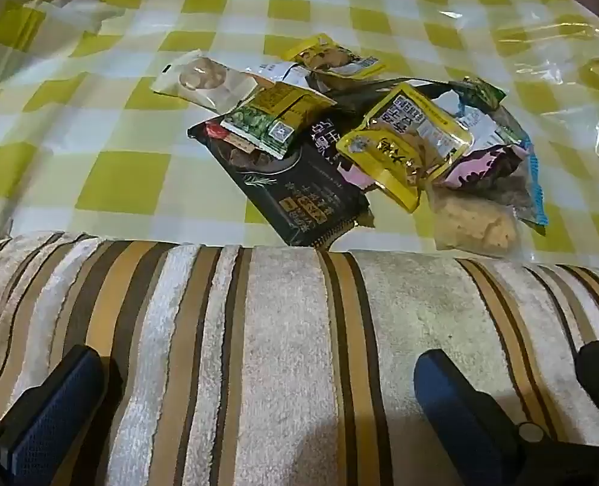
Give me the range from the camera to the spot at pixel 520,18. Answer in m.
0.420 m
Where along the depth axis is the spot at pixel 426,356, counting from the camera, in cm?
10.2 cm
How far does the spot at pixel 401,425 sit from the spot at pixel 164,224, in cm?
17.4 cm
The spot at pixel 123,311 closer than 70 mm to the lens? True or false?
False
